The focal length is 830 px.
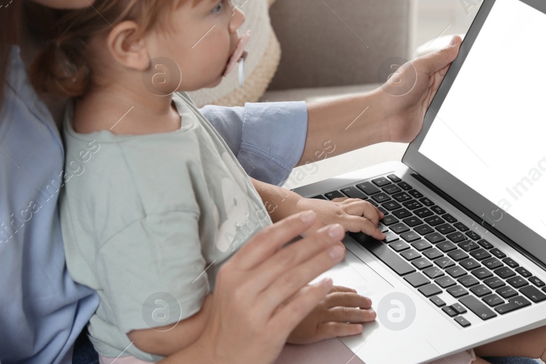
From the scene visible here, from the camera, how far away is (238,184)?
2.89ft

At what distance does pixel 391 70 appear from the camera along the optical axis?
139 cm

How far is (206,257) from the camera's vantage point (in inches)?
32.6

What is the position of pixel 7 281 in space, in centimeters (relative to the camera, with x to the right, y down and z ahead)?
(-23, 9, 70)

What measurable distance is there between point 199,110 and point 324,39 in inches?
29.0

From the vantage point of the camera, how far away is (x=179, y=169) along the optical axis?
776 millimetres

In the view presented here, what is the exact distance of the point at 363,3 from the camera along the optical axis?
162 cm

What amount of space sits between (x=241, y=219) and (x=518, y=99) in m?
0.37

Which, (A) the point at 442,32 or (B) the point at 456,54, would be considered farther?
(A) the point at 442,32

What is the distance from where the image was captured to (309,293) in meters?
0.66

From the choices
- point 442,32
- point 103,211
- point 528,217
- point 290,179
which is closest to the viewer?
point 103,211

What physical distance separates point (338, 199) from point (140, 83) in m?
0.33

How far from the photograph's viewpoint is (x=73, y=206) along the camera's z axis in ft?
2.53

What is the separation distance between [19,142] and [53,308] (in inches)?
6.7

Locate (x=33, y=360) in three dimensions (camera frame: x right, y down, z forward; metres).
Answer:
(-0.23, 0.17, 0.81)

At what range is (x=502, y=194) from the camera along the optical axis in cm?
98

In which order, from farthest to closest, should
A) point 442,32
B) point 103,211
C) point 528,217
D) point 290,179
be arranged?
1. point 442,32
2. point 290,179
3. point 528,217
4. point 103,211

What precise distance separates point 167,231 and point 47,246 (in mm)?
120

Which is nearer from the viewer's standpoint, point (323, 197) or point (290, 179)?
point (323, 197)

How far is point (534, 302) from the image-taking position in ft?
2.84

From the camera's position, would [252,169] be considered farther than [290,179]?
No

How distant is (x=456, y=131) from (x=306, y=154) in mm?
201

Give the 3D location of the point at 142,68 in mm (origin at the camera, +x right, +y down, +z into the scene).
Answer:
(-124, -107, 786)
